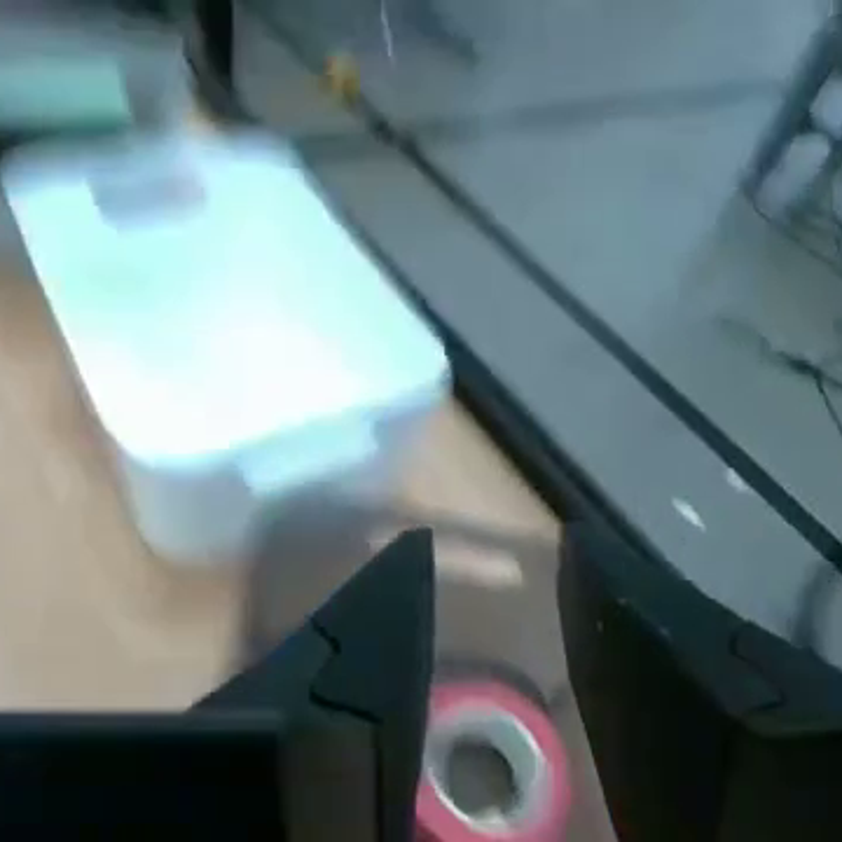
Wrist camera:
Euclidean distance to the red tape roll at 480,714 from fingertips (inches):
7.5
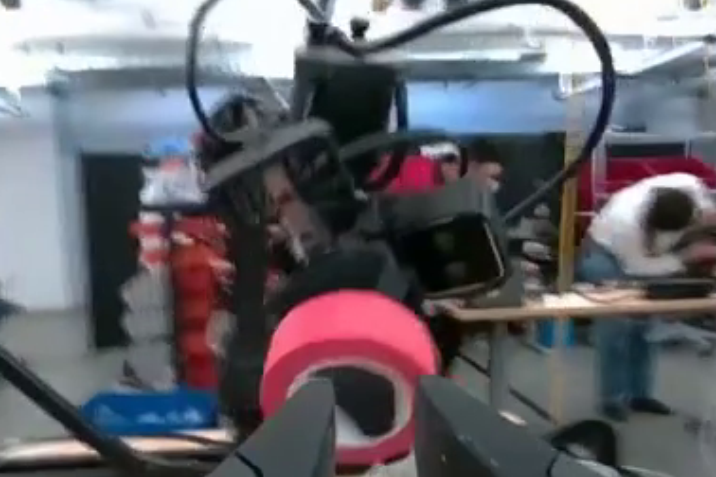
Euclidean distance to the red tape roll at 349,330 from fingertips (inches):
4.7
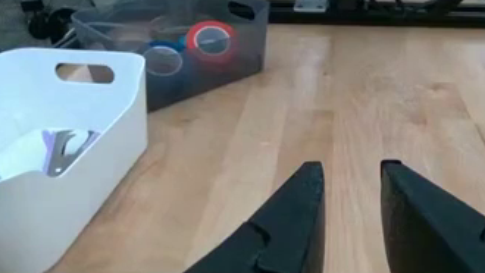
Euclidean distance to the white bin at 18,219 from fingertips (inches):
9.5
